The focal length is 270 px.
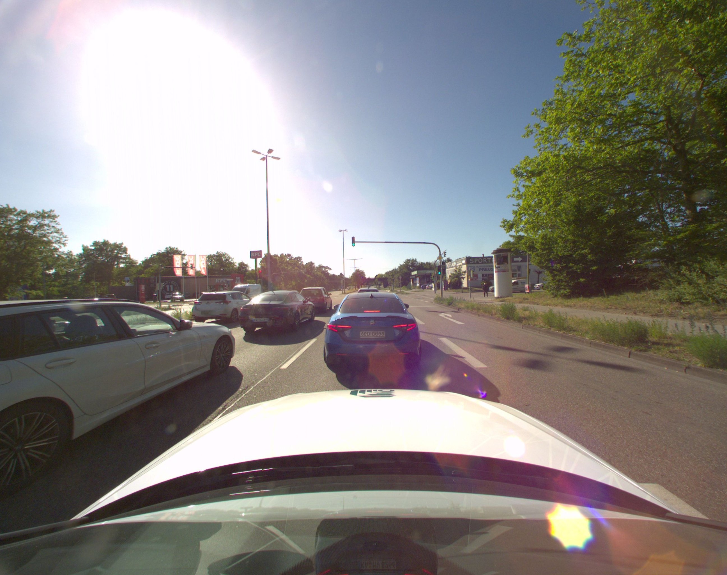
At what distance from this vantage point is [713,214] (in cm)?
998

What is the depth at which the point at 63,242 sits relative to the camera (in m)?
22.4

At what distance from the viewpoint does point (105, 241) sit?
78.4 m

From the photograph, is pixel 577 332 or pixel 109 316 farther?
pixel 577 332

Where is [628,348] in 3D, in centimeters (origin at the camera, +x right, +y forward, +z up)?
(558, 585, -133)

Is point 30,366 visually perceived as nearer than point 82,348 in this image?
Yes

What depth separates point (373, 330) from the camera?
4.71m

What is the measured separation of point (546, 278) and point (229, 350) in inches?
697

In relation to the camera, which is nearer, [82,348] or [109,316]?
[82,348]

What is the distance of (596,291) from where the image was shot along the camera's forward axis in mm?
14127

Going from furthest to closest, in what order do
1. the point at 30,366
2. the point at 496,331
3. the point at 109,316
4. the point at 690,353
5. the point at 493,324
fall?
the point at 493,324
the point at 496,331
the point at 690,353
the point at 109,316
the point at 30,366

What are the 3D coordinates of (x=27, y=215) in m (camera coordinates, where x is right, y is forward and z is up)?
(-26.54, 21.13, 5.38)

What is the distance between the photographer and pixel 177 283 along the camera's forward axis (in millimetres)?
67806

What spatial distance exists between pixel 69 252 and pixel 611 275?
3834cm

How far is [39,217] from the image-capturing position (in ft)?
69.4

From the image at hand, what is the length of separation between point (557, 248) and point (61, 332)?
60.5ft

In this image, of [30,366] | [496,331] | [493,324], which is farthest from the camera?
[493,324]

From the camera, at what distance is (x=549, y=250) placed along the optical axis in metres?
15.6

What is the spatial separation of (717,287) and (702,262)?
3.21 ft

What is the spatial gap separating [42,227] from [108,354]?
93.9ft

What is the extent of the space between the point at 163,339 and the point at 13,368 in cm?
145

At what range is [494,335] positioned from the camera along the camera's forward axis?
27.8ft

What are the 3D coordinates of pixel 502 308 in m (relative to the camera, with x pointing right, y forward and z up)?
(5.56, 11.32, -0.93)
